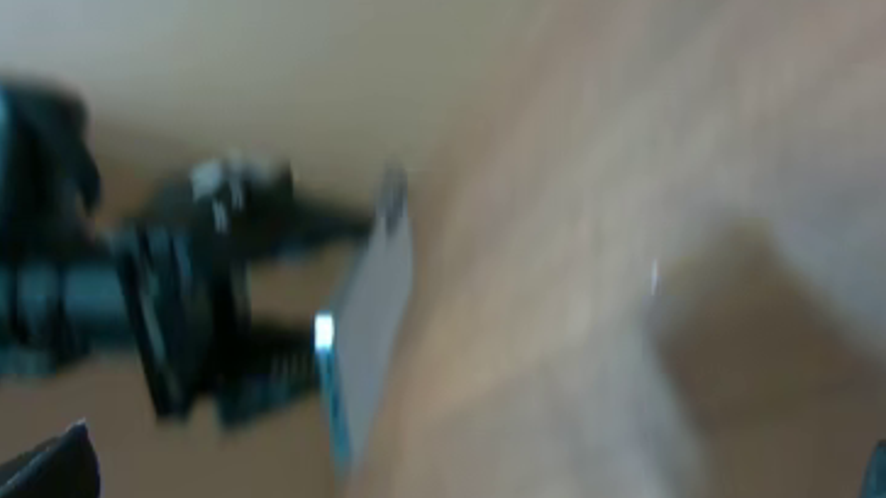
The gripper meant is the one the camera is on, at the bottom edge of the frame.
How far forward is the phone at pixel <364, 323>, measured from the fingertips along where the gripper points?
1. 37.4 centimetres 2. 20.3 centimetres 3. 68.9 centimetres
2. 20.3 centimetres

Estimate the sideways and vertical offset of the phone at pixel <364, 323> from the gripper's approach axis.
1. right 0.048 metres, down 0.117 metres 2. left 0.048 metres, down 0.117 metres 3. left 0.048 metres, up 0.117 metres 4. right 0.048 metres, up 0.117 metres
2. left 0.048 metres, down 0.117 metres

